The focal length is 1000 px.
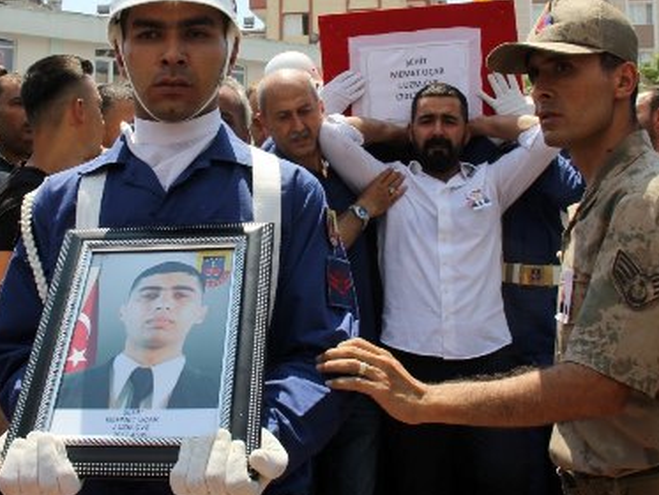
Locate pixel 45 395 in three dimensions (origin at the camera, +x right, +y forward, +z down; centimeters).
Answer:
(-65, 224, 34)

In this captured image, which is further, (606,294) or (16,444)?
(606,294)

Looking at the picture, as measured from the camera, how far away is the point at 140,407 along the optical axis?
2194 mm

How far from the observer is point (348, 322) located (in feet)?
8.58

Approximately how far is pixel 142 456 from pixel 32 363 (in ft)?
1.25

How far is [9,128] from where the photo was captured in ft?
22.3

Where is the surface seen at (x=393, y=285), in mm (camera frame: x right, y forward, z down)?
(308, 4930, 184)

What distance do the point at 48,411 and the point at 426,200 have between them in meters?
3.06

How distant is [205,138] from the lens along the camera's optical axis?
2699 mm

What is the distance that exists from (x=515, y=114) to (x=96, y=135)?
2079mm

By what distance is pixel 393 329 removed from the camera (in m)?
4.86

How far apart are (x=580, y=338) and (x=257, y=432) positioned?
114 centimetres

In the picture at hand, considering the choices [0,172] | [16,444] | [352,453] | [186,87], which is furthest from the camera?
[0,172]

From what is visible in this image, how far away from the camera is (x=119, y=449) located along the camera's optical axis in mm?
2122

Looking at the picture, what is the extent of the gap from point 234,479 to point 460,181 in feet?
10.6

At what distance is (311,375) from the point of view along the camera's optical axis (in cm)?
245

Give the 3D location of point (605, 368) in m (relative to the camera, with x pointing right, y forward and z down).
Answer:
(0.75, 2.81, 0.33)

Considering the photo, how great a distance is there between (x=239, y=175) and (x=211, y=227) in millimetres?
266

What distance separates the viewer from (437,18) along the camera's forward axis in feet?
16.6

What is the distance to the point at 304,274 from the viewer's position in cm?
257

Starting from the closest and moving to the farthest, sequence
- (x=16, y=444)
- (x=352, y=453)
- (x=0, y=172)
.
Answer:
(x=16, y=444)
(x=352, y=453)
(x=0, y=172)

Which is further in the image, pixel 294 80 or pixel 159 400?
pixel 294 80
